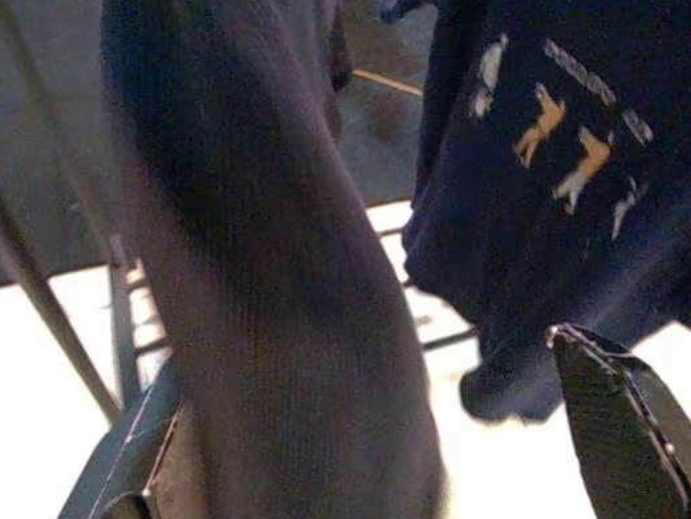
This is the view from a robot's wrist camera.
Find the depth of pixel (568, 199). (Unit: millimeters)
442 millimeters
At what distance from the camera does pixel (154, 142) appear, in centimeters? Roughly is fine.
7 centimeters
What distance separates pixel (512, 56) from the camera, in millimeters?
454 millimeters
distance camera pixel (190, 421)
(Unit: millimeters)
80 millimeters
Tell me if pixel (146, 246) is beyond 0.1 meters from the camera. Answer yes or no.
No
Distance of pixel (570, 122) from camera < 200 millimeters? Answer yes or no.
No
